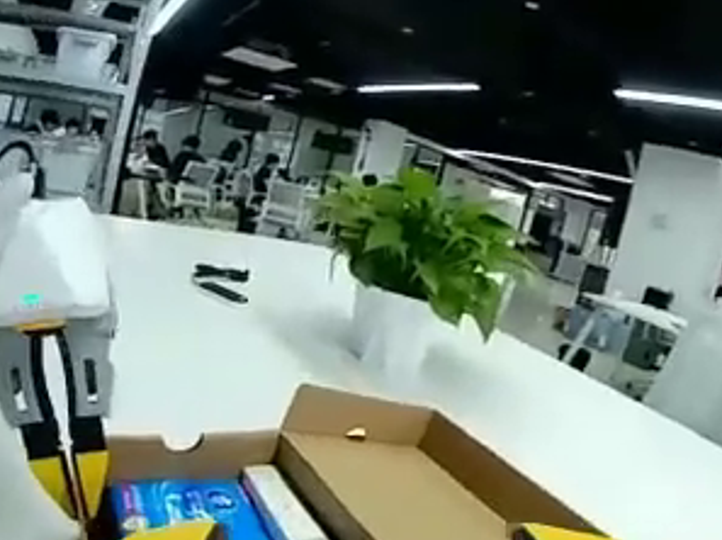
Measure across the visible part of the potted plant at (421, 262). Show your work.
Actual span ~ 26.1 cm
Endpoints: (357, 280), (514, 237)
Span in pixels = sqrt((514 - 357)**2 + (280 - 237)**2) = 163 px
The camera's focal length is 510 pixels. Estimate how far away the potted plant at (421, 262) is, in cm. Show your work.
Distance = focal length * actual span / span in pixels = 510 * 26.1 / 163 = 81.7 cm
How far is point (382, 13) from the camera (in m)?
3.80
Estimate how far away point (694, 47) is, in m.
2.47
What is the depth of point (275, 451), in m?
0.37
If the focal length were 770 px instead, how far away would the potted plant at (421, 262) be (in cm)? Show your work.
Distance = focal length * actual span / span in pixels = 770 * 26.1 / 163 = 123.3 cm
